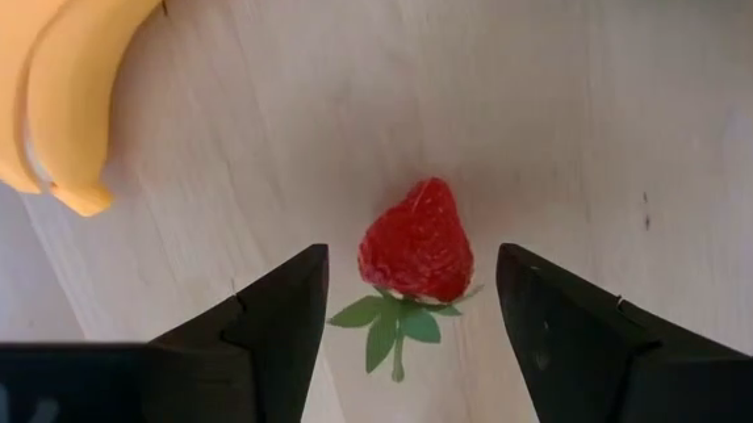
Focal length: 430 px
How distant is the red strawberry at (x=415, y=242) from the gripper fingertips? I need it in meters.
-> 0.010 meters
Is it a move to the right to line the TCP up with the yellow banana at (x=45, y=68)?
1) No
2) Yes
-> 1)
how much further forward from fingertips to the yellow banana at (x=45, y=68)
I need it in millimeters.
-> 6 millimeters
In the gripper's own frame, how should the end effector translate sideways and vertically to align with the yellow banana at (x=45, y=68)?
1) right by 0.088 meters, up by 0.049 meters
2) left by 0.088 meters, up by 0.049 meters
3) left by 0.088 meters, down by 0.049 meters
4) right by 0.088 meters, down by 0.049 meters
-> 2)
